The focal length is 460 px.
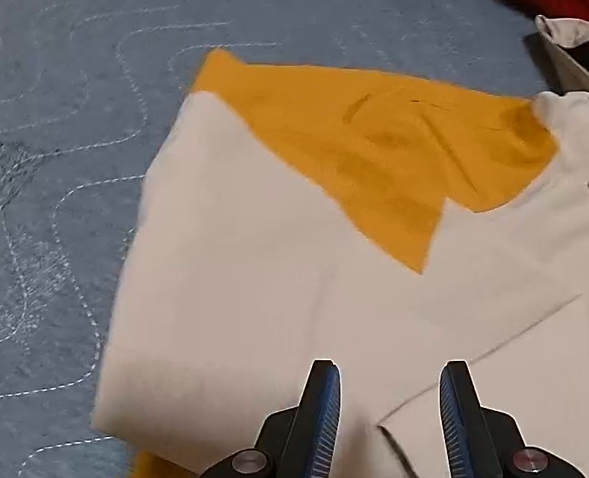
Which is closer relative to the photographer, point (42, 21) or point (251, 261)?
point (251, 261)

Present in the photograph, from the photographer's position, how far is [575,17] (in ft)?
1.495

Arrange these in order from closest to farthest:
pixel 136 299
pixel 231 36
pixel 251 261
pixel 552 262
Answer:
pixel 136 299 → pixel 251 261 → pixel 552 262 → pixel 231 36

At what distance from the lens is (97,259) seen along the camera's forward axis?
25.0cm

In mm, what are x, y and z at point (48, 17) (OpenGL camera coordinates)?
(-229, 192, -331)

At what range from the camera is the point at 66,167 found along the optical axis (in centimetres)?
27.2

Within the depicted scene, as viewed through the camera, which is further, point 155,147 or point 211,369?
point 155,147

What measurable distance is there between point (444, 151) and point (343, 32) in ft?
0.528

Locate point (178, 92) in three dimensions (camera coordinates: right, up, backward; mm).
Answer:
(-88, 105, -317)

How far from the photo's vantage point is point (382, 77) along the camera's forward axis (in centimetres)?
33.7

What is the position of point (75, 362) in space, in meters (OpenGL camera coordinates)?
(-0.120, -0.063, -0.220)

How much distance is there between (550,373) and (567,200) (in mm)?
137

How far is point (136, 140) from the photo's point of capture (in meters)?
0.291

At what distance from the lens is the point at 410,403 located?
0.218m

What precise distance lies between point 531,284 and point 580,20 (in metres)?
0.400

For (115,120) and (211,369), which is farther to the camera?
(115,120)

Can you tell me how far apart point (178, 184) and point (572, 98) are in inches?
12.26

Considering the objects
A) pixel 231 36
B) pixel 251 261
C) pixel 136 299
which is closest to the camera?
pixel 136 299

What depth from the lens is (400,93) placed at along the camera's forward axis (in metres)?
0.333

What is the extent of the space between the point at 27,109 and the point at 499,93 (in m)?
0.412

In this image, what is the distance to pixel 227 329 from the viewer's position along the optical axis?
19.5 centimetres

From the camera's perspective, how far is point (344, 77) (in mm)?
323

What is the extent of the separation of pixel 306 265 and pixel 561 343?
0.171 meters
